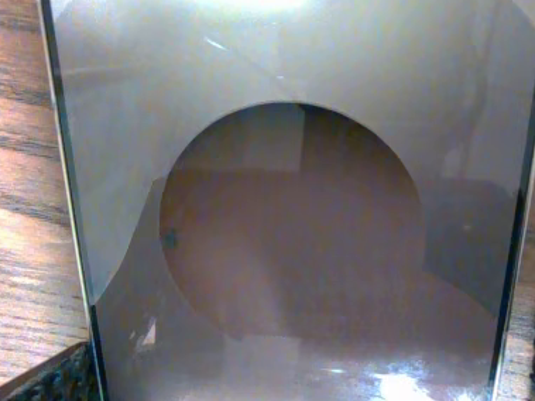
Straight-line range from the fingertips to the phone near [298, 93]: 5.7 centimetres.
